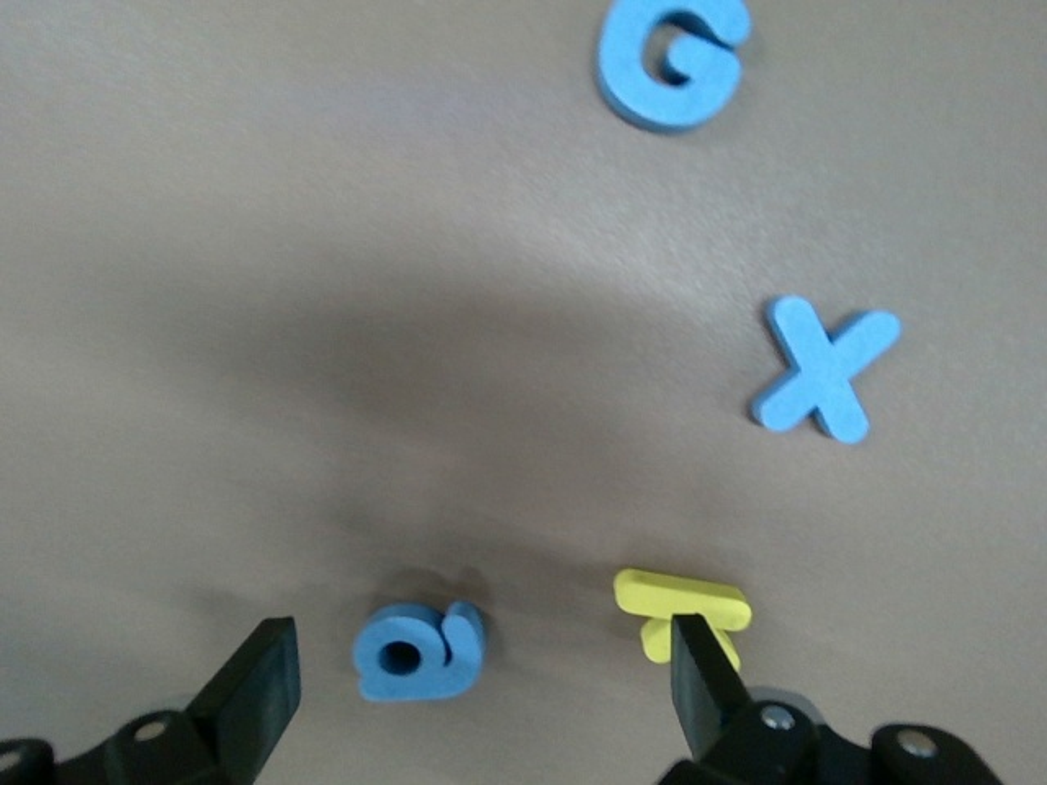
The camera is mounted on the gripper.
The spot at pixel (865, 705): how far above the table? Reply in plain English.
Measured up from the table, the spot at pixel (865, 705) is at 0.000 meters.
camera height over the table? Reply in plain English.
The camera is 0.154 meters above the table.
